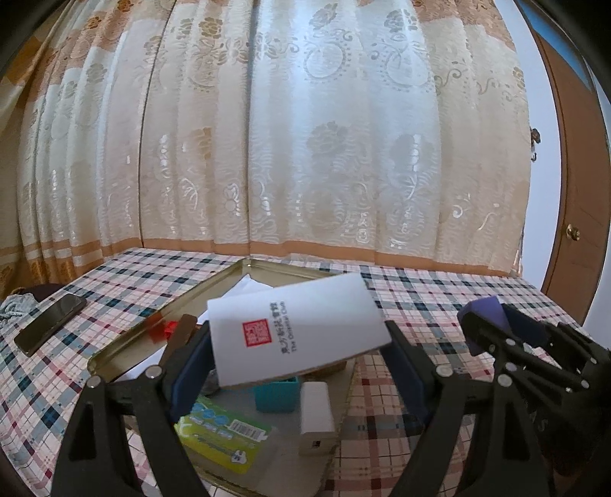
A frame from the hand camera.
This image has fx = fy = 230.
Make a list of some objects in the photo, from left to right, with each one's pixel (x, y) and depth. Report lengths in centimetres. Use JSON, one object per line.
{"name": "red object", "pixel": [170, 327], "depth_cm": 20.4}
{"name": "green yellow packet", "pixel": [234, 442], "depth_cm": 10.9}
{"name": "red object", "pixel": [257, 332], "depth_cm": 9.3}
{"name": "teal box", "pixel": [283, 396], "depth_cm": 15.2}

